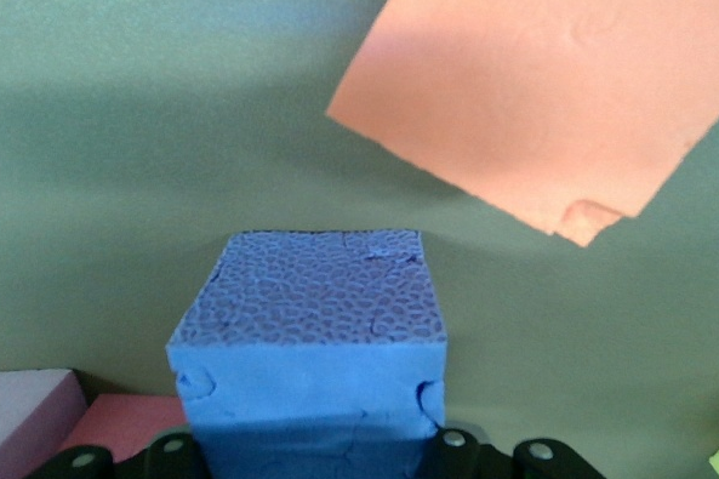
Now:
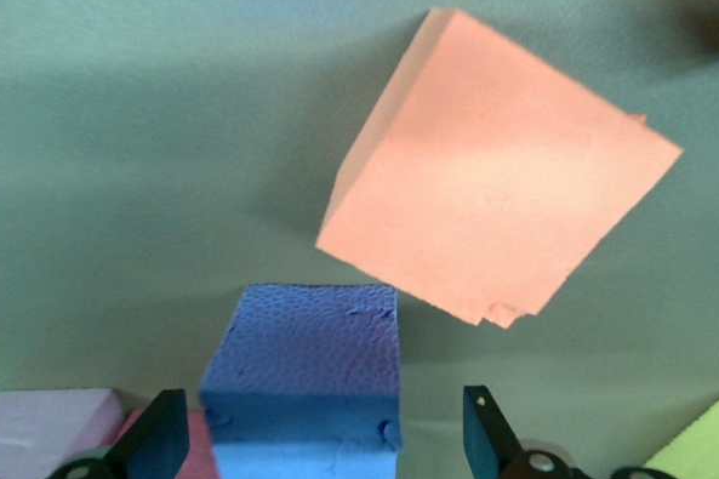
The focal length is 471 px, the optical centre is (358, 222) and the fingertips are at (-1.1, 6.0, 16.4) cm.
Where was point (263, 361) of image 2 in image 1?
[256, 311]
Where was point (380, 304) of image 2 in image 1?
[402, 249]
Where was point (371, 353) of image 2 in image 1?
[400, 299]
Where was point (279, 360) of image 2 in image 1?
[277, 309]
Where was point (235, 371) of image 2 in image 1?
[219, 323]
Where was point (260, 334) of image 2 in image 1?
[250, 281]
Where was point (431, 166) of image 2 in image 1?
out of view
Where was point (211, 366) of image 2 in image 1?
[186, 319]
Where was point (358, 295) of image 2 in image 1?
[373, 239]
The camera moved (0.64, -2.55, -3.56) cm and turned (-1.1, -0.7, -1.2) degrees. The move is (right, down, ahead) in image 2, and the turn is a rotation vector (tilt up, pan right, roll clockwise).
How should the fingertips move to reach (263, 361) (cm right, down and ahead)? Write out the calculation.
In image 1: (256, 311)
Lens distortion: small
Corrected for the turn = (256, 311) rotated by (1.1, 0.7, 1.2) degrees = (261, 299)
Disparity in y = 299 - 361 = -62 px
Pixels from centre = 299 - 222 = 77 px
Depth = (focal length * move down - pixels from centre * move ahead) / disparity = (471 * (-2.55) - 77 * (-3.56)) / (-62) = (-1201.05 - (-274.12)) / (-62) = -926.93 / (-62) = 15.0 cm
Right of the camera = (x - centre x) * depth / focal length = (263 - 358) * 15.0 / 471 = -3.0 cm
Down from the camera = (y - centre y) * depth / focal length = (361 - 222) * 15.0 / 471 = 4.4 cm
From the fingertips = (right, down, depth) - fingertips = (-3.0, 4.4, 15.0) - (-1.1, 6.0, 16.4) = (-1.9, -1.6, -1.4) cm
Between the fingers? maybe
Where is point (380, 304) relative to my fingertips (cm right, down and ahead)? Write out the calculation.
In image 1: (402, 249)
Lens distortion: small
Corrected for the turn = (402, 249) rotated by (1.1, 0.7, 1.2) degrees = (407, 241)
Disparity in y = 241 - 304 = -63 px
Pixels from centre = 241 - 222 = 19 px
Depth = (focal length * move down - pixels from centre * move ahead) / disparity = (471 * (-2.55) - 19 * (-3.56)) / (-63) = (-1201.05 - (-67.64)) / (-63) = -1133.41 / (-63) = 18.0 cm
Right of the camera = (x - centre x) * depth / focal length = (380 - 358) * 18.0 / 471 = 0.8 cm
Down from the camera = (y - centre y) * depth / focal length = (304 - 222) * 18.0 / 471 = 3.1 cm
From the fingertips = (right, down, depth) - fingertips = (0.8, 3.1, 18.0) - (-1.1, 6.0, 16.4) = (1.9, -2.9, 1.6) cm
Between the fingers? no
